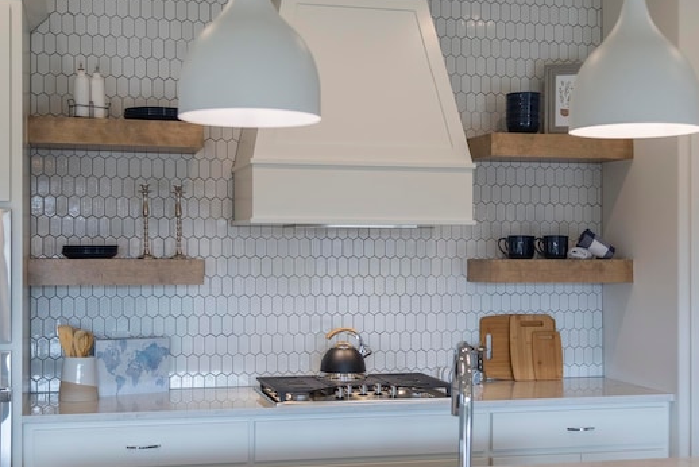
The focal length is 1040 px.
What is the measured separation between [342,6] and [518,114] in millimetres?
956

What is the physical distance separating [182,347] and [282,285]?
510 millimetres

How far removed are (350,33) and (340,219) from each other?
2.46 feet

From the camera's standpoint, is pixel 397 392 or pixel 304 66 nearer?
pixel 304 66

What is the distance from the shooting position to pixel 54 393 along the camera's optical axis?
4325mm

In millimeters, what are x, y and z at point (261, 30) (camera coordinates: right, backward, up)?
(-175, -2073, 403)

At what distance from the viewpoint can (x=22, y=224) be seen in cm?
387

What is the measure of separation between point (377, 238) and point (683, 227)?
1329mm

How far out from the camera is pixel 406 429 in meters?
4.07

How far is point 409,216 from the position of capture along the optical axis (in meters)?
4.13

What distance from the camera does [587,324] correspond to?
4974 mm

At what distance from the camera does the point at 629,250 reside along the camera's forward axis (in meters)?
4.73

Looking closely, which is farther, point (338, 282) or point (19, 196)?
point (338, 282)

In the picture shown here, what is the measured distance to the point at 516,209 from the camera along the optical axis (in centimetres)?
488

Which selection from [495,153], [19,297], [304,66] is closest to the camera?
[304,66]

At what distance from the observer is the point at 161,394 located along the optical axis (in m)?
4.28

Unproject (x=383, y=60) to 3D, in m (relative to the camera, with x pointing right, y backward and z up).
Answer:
(0.14, -4.18, 0.69)

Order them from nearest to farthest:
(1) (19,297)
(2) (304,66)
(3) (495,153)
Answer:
(2) (304,66)
(1) (19,297)
(3) (495,153)

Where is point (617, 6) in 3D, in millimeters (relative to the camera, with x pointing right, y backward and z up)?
(1233, -4792, 1047)

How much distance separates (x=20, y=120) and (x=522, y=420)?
226cm

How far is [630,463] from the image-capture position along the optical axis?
297 centimetres

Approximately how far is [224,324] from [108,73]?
1.18 metres

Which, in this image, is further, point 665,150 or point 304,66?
point 665,150
